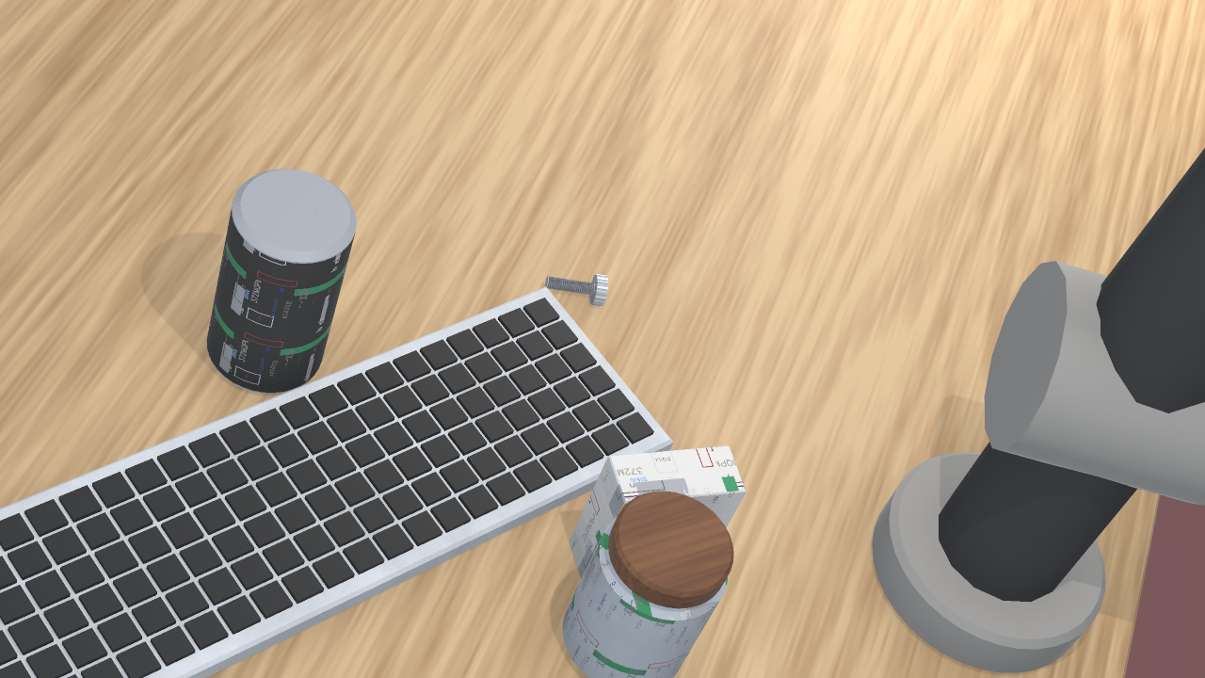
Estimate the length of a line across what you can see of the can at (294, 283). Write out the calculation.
Real span ≈ 6.4 cm
Edge pixels: (221, 269), (339, 293)
Span in pixels = √((339 − 221)² + (293 − 269)²) = 120 px
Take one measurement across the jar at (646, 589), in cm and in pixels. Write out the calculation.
Real span ≈ 6.6 cm
Edge pixels: (590, 562), (707, 620)
Span in pixels = √((707 − 590)² + (620 − 562)²) = 131 px
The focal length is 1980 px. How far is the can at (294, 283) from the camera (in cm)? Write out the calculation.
Distance = focal length × real span / span in pixels = 1980 × 6.4 / 120 = 105.6 cm
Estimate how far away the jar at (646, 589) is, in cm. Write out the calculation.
Distance = focal length × real span / span in pixels = 1980 × 6.6 / 131 = 99.8 cm
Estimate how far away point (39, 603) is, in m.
0.977
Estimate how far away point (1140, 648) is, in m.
2.340
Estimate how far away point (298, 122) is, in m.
1.254
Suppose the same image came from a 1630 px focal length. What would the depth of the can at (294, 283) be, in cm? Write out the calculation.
Distance = focal length × real span / span in pixels = 1630 × 6.4 / 120 = 86.9 cm
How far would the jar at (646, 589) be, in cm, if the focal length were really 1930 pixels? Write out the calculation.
Distance = focal length × real span / span in pixels = 1930 × 6.6 / 131 = 97.2 cm
